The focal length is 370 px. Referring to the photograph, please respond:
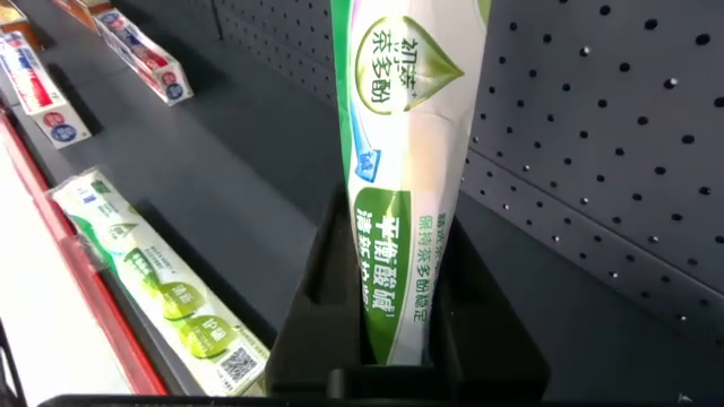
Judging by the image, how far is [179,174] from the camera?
0.396 metres

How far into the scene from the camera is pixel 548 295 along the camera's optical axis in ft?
0.976

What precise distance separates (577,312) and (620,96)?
166 millimetres

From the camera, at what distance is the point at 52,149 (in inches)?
16.36

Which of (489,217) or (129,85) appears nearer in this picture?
(489,217)

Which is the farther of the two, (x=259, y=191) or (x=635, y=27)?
(x=259, y=191)

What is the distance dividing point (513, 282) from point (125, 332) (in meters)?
0.306

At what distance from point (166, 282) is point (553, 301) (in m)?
0.289

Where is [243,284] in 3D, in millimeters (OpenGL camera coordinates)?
(-94, -66, -302)

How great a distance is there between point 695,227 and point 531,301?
11.8 cm

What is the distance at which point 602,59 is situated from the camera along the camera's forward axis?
8.81 inches

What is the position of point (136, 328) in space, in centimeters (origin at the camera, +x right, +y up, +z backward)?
(-16.4, -9.2, -27.1)

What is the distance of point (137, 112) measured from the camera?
46.5 centimetres

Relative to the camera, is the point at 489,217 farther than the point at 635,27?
Yes

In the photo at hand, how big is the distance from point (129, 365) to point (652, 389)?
14.67 inches

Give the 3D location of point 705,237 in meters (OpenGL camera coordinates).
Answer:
(0.223, -0.021, -0.230)

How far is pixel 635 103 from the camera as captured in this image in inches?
8.76

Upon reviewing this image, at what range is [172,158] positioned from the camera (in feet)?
1.353

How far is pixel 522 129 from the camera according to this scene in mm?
288

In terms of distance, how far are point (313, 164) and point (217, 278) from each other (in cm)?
15.9

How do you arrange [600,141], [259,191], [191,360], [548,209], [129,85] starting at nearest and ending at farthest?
[191,360]
[600,141]
[548,209]
[259,191]
[129,85]

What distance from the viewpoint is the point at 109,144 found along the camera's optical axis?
0.427 meters

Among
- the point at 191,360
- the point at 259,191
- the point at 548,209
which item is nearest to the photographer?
the point at 191,360
